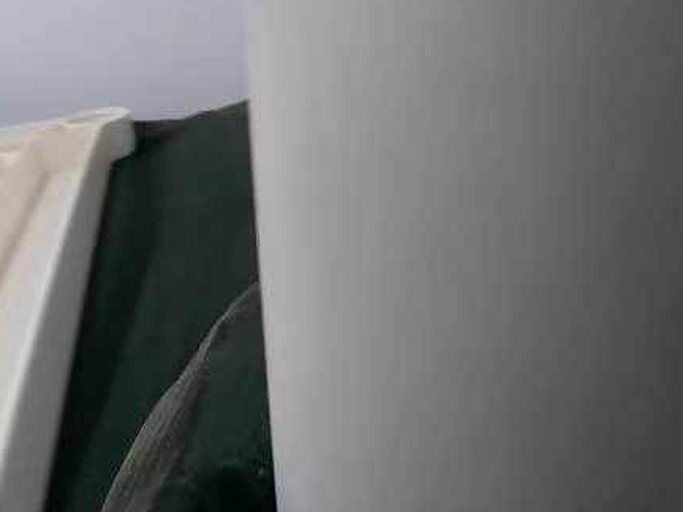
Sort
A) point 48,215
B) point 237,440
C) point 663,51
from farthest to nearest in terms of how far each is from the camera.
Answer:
point 48,215
point 237,440
point 663,51

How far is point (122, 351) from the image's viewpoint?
11.23 inches

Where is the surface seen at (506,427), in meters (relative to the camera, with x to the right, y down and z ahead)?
(0.013, 0.014, 0.052)

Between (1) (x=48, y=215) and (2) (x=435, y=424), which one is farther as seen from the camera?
(1) (x=48, y=215)

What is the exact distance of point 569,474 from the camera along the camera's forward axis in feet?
0.175

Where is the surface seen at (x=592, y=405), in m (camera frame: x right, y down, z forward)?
(0.020, 0.012, 0.050)

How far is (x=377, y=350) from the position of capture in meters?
0.052

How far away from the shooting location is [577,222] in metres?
0.044

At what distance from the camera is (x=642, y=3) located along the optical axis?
1.47 inches

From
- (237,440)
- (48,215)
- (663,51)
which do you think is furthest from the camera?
(48,215)

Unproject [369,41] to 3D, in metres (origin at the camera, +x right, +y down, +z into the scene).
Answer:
(0.002, -0.015, 0.043)

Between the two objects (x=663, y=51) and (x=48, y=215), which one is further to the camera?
(x=48, y=215)

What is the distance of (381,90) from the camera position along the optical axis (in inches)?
1.73

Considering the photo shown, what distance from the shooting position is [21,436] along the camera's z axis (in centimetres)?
21.7

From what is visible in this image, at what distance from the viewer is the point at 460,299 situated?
4.8 centimetres

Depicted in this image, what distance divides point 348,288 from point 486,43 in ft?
0.071

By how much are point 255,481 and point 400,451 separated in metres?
0.015

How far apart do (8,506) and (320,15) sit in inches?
7.70

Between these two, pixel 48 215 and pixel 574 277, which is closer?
pixel 574 277

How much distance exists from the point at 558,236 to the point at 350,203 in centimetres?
1.6

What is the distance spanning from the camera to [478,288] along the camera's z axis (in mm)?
47
